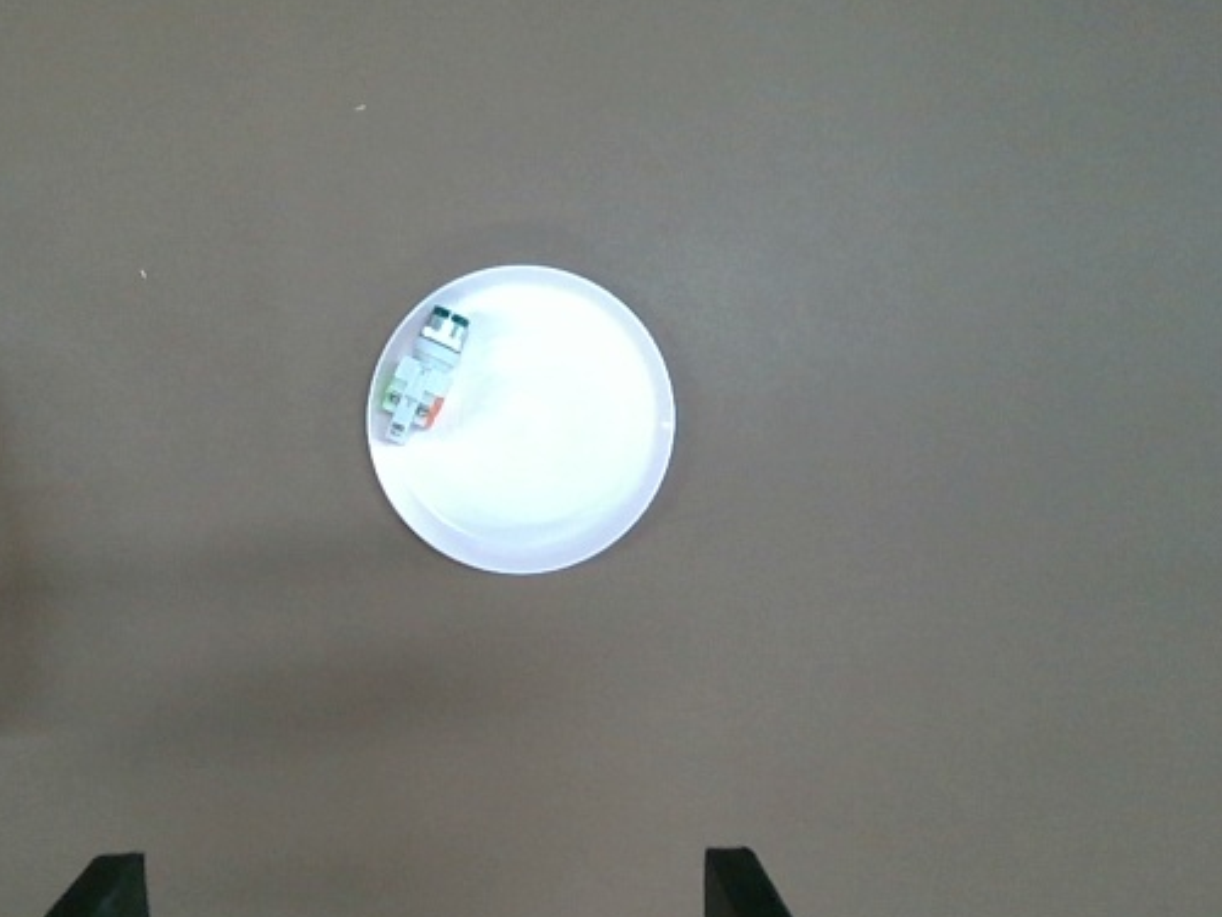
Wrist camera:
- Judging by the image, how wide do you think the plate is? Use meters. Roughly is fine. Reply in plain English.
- The true width of the plate is 0.18 m.
